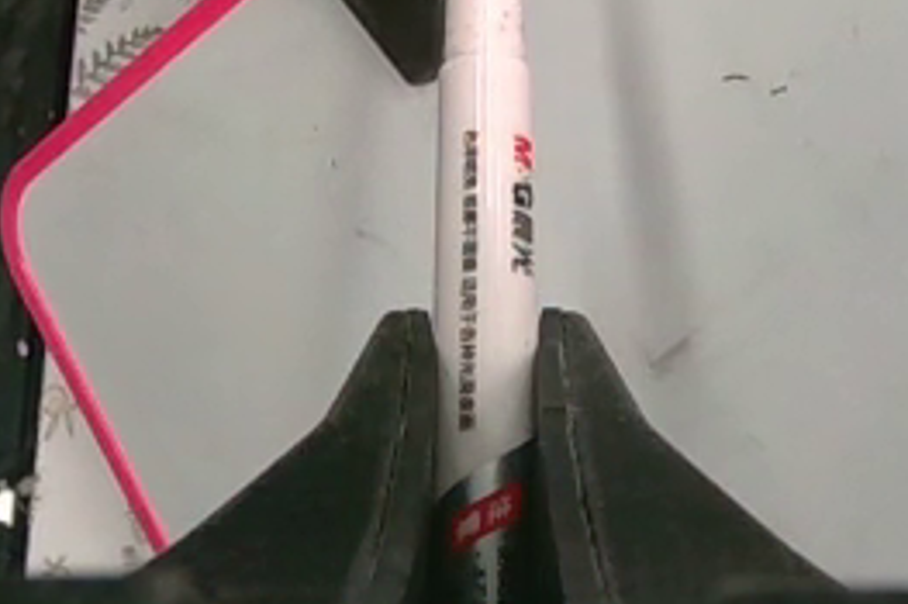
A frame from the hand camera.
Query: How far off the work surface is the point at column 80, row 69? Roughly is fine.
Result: Its height is 0 centimetres.
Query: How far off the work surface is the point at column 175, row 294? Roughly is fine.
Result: It's 9 centimetres up.
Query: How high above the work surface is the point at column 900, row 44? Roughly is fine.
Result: It's 22 centimetres up.
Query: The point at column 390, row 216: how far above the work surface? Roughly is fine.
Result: Its height is 14 centimetres.
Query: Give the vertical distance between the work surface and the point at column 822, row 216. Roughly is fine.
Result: Its height is 20 centimetres.
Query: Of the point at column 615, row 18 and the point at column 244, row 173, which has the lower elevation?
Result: It's the point at column 244, row 173.
